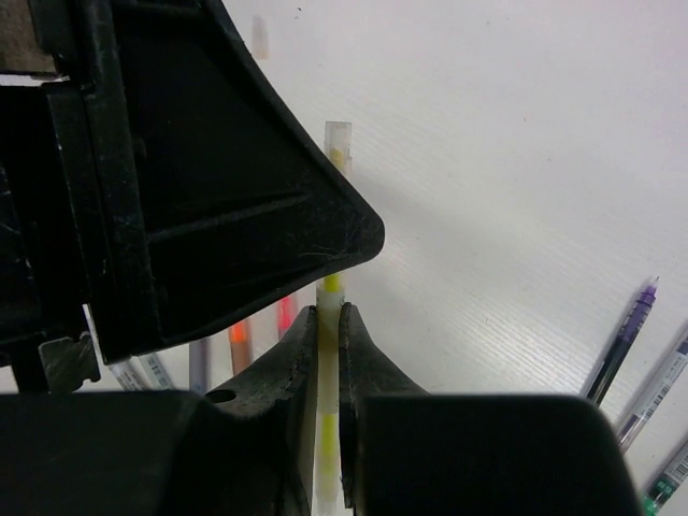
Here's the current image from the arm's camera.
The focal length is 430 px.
Query: How far from the camera would you say the spot at pixel (x=638, y=88) is? (Unit: m)
Result: 0.288 meters
Query: What's the camera's distance to the spot at pixel (x=165, y=318)? (Unit: m)
Result: 0.088 meters
Query: Who is nearer to the camera, the spot at pixel (x=134, y=134) or the spot at pixel (x=505, y=33)?
Result: The spot at pixel (x=134, y=134)
Query: Less than 0.2 meters between the lens and the spot at pixel (x=503, y=204)? Reply YES or NO.
Result: NO
Query: Depth comparison between the spot at pixel (x=74, y=152) and the spot at pixel (x=325, y=159): which is farther?
Result: The spot at pixel (x=325, y=159)
Query: Estimate the distance that separates the spot at pixel (x=134, y=134) and the spot at pixel (x=74, y=152). (Unit: m)
Result: 0.016 meters
Query: What is the Euclidean distance between the spot at pixel (x=505, y=33) and the spot at pixel (x=503, y=204)? (Unit: m)
Result: 0.127 meters
Query: need distance the spot at pixel (x=325, y=159) to the spot at pixel (x=638, y=88)
(Unit: m)
Result: 0.286 meters
